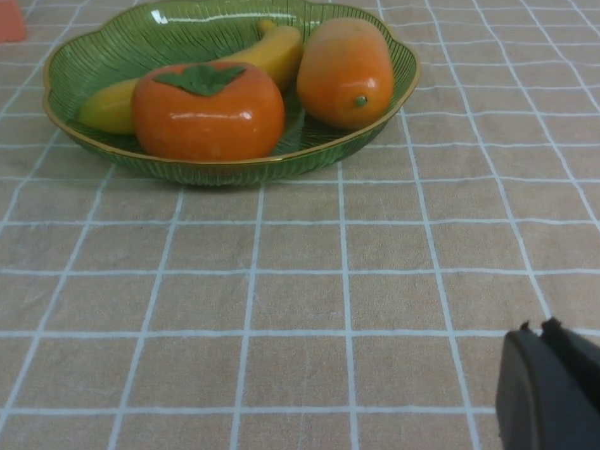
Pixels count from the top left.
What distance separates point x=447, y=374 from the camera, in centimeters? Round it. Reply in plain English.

About 25 cm.

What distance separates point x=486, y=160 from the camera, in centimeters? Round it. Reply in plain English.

About 37 cm.

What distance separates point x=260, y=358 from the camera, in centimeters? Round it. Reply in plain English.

About 26 cm.

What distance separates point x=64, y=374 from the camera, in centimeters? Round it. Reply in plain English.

About 26 cm.

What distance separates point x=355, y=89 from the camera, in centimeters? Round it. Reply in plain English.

About 35 cm.

